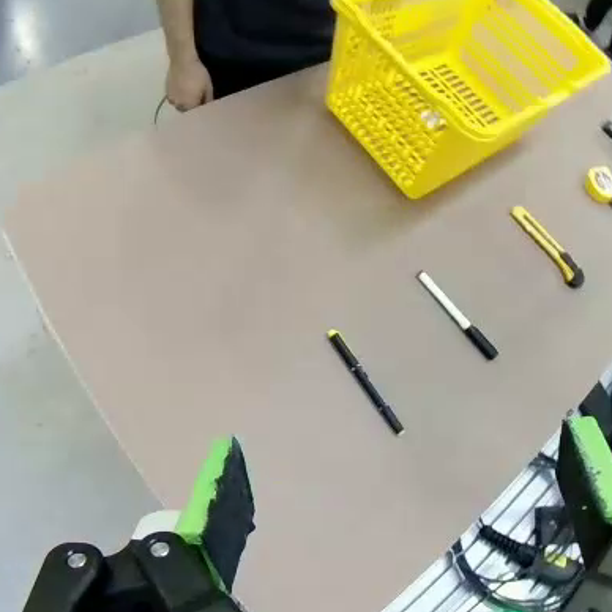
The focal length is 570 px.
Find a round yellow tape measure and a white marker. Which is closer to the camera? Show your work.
Round yellow tape measure: at (600, 185), depth ≈ 87.6 cm
White marker: at (481, 343), depth ≈ 67.2 cm
Comparison: 67.2 < 87.6
Closer: white marker
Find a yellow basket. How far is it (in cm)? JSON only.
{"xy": [453, 55], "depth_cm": 90.0}
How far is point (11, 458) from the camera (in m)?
1.14
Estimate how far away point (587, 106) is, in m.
1.01
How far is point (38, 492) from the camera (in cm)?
113.0
